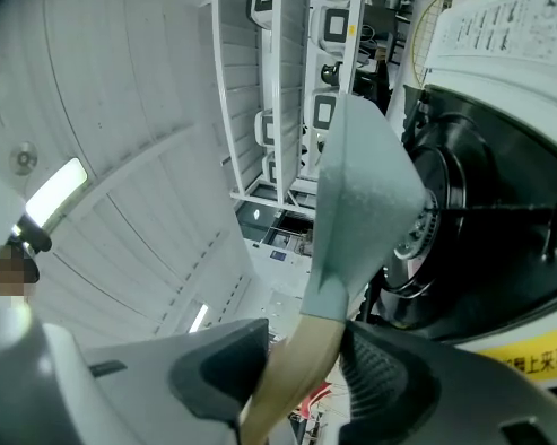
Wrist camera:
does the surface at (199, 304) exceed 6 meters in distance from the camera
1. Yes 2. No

2

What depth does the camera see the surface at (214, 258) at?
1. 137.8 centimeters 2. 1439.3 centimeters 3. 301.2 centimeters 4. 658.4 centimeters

3

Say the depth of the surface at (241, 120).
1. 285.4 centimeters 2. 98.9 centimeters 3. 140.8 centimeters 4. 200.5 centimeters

3

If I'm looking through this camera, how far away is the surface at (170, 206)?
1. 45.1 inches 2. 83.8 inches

2

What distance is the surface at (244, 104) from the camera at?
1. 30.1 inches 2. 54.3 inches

2

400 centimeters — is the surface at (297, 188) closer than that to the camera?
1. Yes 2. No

2

